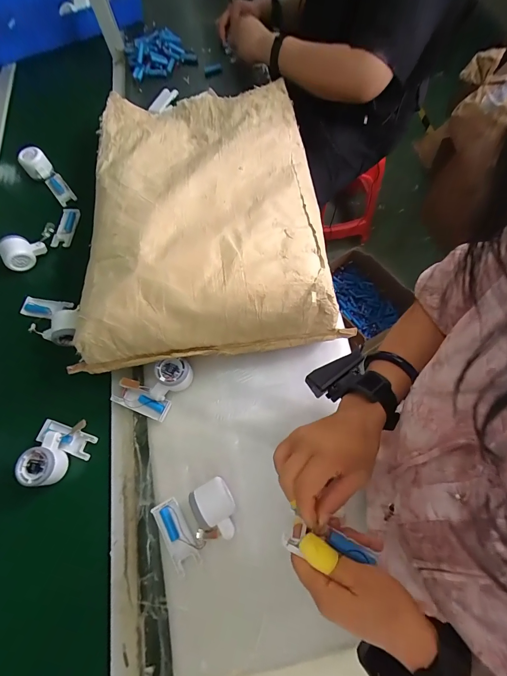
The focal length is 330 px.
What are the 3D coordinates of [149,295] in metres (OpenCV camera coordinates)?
(-0.164, -0.066, 0.518)

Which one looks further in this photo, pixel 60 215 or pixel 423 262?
pixel 423 262

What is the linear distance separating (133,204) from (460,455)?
597mm

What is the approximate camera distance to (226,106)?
2.507 feet

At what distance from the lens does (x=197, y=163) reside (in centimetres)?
64.3

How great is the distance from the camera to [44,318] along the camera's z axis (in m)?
0.67

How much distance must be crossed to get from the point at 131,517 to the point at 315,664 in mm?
330

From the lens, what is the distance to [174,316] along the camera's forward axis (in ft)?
1.70

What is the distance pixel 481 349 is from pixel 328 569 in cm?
22.4

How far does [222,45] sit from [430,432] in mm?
1124

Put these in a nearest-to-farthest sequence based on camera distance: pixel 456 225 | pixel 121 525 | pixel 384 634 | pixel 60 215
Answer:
pixel 384 634, pixel 121 525, pixel 60 215, pixel 456 225

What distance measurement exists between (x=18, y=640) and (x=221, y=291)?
0.70 m

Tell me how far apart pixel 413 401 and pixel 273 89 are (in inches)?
31.13

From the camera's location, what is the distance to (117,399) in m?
0.58

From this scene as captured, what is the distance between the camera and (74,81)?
950 millimetres

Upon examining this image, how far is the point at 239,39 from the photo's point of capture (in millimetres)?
873

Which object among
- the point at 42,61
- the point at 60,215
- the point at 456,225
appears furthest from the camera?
the point at 456,225

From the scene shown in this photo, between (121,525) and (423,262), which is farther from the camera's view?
(423,262)

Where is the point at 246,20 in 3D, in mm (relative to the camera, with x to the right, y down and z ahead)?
(-17, -774, 801)

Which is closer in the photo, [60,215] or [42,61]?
[60,215]

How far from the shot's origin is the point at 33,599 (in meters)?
0.61

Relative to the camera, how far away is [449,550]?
249 millimetres

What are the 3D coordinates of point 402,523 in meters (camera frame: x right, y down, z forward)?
(0.140, 0.174, 0.307)
